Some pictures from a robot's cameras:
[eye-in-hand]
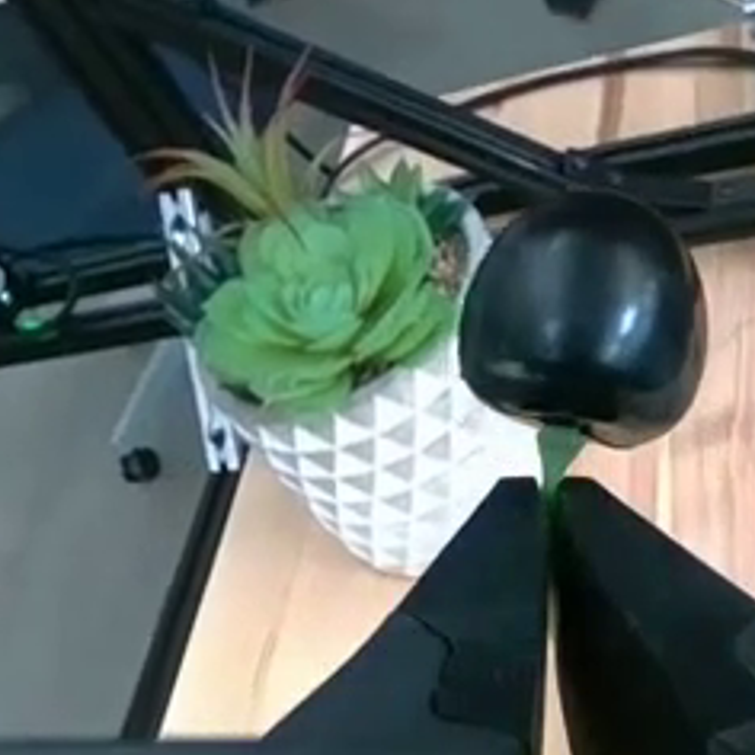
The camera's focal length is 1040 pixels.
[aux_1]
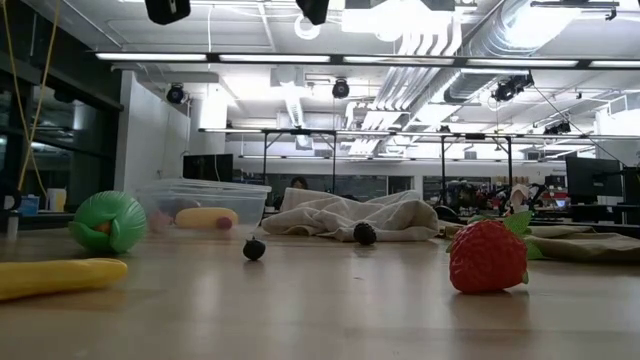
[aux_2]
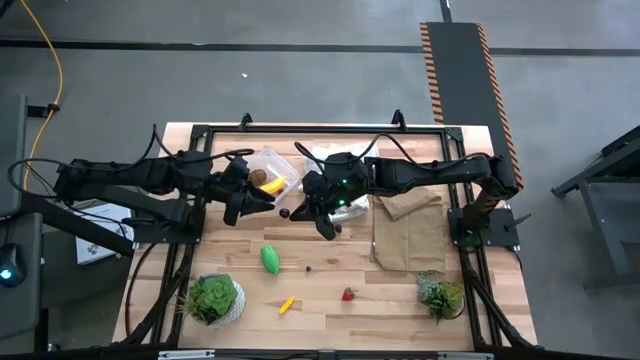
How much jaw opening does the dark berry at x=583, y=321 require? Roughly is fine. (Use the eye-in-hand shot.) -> roughly 26 mm
